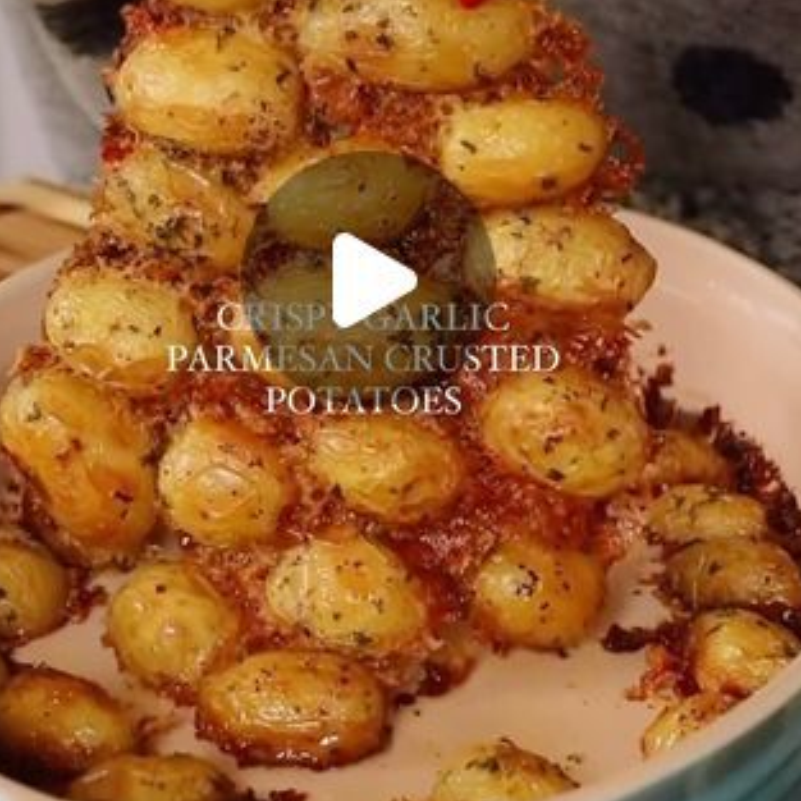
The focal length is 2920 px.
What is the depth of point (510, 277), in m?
0.629
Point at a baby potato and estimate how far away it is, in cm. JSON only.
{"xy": [413, 31], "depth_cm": 62.1}
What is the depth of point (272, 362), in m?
0.638
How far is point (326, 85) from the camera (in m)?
0.635
